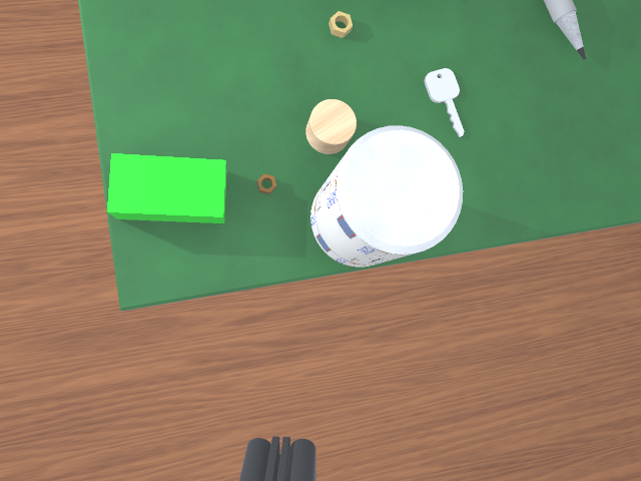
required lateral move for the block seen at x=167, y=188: left
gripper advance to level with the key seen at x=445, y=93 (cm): 35.3
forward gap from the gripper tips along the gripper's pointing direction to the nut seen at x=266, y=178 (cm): 29.3
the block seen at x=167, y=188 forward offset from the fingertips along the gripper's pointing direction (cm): 25.1
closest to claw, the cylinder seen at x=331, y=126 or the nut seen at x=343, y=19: cylinder
